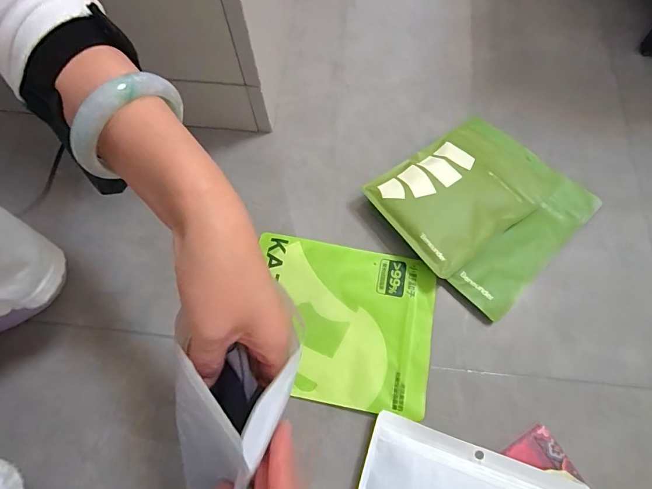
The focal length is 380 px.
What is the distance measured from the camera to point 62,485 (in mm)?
368

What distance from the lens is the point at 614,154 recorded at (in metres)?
0.49

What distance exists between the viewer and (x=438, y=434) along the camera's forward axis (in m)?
0.36

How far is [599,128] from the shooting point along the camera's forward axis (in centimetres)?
51.6

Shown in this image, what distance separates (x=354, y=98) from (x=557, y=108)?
0.927 ft

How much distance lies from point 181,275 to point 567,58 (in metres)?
0.65

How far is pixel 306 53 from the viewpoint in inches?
22.31

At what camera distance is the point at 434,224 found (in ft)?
1.41

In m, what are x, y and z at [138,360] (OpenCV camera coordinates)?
(-0.205, 0.127, 0.414)

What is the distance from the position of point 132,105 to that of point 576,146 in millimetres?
529

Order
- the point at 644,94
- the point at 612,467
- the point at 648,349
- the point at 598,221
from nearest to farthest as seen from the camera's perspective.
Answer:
the point at 612,467
the point at 648,349
the point at 598,221
the point at 644,94

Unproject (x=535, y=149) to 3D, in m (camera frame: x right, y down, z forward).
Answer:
(0.279, -0.126, 0.503)

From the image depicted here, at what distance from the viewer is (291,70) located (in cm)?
55.1

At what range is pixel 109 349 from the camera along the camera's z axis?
0.42 m

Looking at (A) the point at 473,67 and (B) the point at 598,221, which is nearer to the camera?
(B) the point at 598,221

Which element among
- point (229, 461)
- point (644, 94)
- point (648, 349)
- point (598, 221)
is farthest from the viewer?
point (644, 94)

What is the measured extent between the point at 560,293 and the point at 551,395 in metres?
0.12

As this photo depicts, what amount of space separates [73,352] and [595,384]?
0.57 meters

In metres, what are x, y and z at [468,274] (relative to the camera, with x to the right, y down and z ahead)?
(0.161, 0.034, 0.426)

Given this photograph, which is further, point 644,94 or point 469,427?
point 644,94

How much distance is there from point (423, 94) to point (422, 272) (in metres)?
0.27

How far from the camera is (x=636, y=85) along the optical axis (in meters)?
0.54
